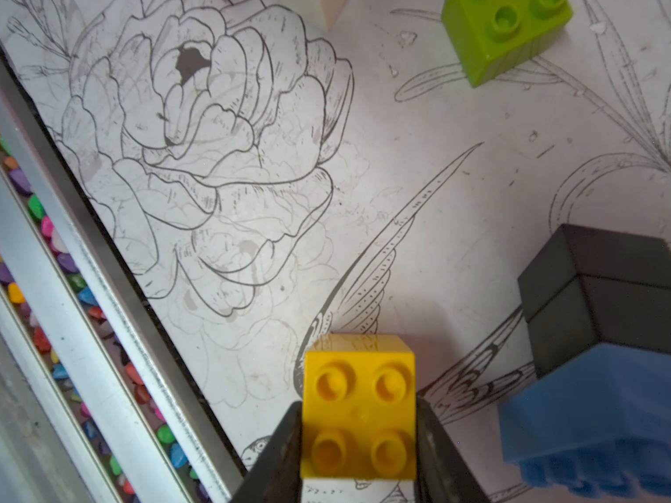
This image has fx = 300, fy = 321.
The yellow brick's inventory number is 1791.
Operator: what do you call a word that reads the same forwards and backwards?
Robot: A palindrome
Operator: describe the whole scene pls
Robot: A wrist or gripper camera looks down at a white surface with black line drawings of flowers and leaves. A yellow brick sits between dark fingers at the bottom, with blue and black bricks to the right and a lime green one near the top. Along the left edge there are silvery metallic strips with rows of small multicoloured pieces between them.
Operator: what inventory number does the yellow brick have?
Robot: 1791
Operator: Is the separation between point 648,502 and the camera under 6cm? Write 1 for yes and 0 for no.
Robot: 0
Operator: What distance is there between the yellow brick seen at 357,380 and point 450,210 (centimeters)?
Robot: 7.4
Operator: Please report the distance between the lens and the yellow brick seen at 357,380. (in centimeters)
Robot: 8.5
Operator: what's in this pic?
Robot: A gripper at the bottom edge with a yellow toy brick between its dark fingers, above a white surface printed with line-art flowers, with green, black and blue bricks nearby.
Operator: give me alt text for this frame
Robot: Toy building bricks on a flower-patterned surface, seen from a gripper camera.
